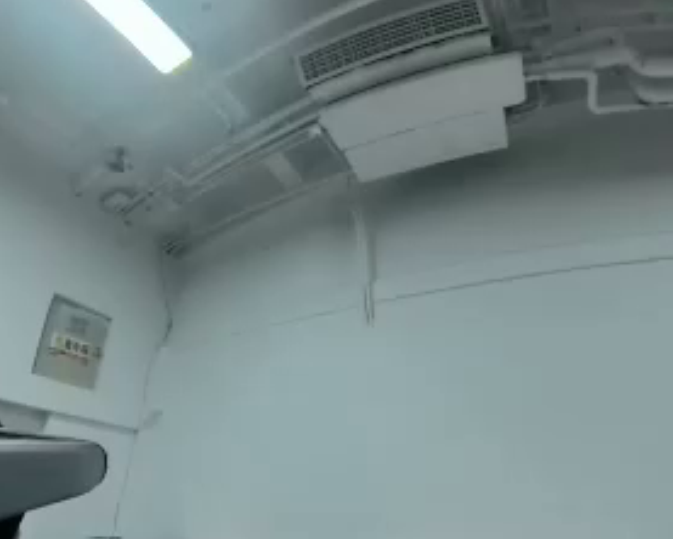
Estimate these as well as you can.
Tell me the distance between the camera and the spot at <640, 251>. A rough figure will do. 1.3 m
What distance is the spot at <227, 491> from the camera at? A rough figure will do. 1.6 m
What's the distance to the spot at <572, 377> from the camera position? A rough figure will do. 1.2 m
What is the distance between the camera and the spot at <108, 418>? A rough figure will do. 2.0 m
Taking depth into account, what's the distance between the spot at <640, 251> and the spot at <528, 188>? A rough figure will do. 0.6 m
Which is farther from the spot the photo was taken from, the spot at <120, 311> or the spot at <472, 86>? The spot at <120, 311>
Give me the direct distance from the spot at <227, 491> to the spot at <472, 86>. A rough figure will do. 2.2 m
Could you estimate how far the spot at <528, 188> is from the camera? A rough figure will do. 1.8 m
